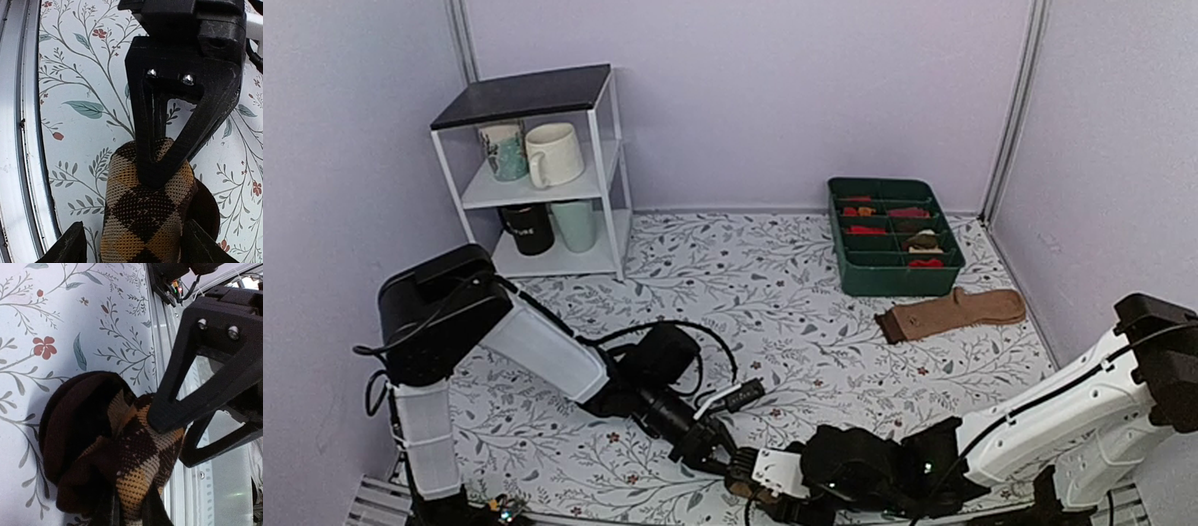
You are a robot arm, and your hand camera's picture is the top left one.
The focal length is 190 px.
how do i move the hand so it points straight at the socks near (145, 220), left/right and up/down
Answer: Right by 0.2 inches, then up by 0.4 inches
How far into the scene is the socks near (145, 220), counting from the camera?
a: 3.5 inches
b: 2.3 inches
Answer: a
